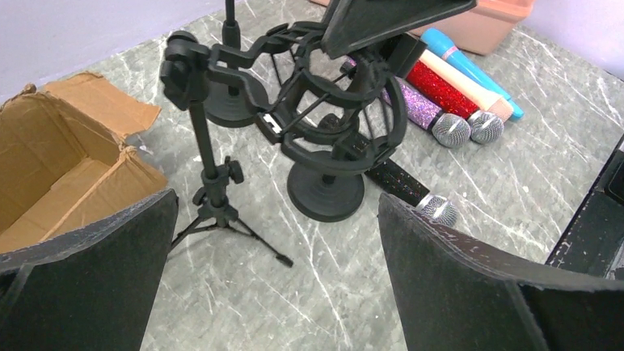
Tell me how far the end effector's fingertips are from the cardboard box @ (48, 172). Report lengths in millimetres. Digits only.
419

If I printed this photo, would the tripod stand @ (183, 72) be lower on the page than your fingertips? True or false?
false

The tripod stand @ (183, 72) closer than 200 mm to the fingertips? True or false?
true

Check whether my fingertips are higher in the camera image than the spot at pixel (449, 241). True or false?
true

